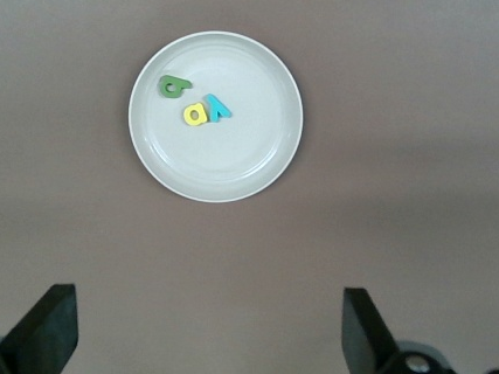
Input: Lateral offset, tool tip to the beige plate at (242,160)? Answer in millimetres. Leave out the unit. Use signs: + is right.
Output: +13
Input: fingertips to the beige plate, forward component along the approach axis only? Answer in millimetres. Leave out the unit.
Output: 383
